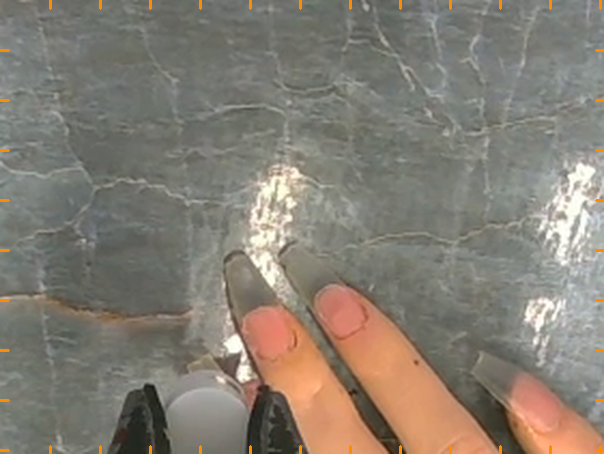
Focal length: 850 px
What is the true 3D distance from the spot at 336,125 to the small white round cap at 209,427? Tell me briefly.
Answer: Around 7.7 centimeters, point to point.
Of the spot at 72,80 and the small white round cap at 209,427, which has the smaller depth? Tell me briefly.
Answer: It's the small white round cap at 209,427.
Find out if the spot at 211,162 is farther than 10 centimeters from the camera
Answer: Yes.
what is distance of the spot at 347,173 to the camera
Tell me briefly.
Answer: About 18.6 centimeters.
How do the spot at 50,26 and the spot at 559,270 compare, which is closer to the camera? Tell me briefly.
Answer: The spot at 50,26.
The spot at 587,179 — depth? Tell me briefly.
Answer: About 20.4 centimeters from the camera.
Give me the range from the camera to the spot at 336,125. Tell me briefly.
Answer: Somewhere near 18.3 centimeters.
